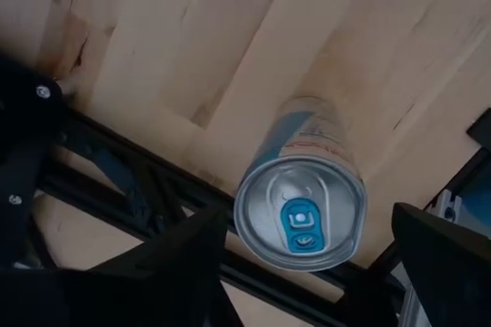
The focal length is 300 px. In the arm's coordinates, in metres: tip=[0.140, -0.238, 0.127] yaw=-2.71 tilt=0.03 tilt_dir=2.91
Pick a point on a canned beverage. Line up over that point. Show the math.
Canned beverage: at (300, 203)
Going straight down, the gripper lands at: (314, 206)
Gap right in the image ≈ -0.005 m
Gap up in the image ≈ 0.000 m
Image right, in the arm's axes = (cos(yaw), sin(yaw)) = (cos(-2.71), sin(-2.71)) = (-0.908, -0.418)
Image up, in the arm's axes = (-sin(yaw), cos(yaw)) = (0.418, -0.908)
Move = gap right × image right + gap up × image up = -0.005 × (-0.908, -0.418) + 0.000 × (0.418, -0.908) = (0.005, 0.002) m
New position = tip + move = (0.140, -0.238) + (0.005, 0.002) = (0.145, -0.236) m
Length of the move = √(0.005² + 0.002²) = 0.005 m
Lined up before moving (within 0.02 m)? 0.005 < 0.02, so yes
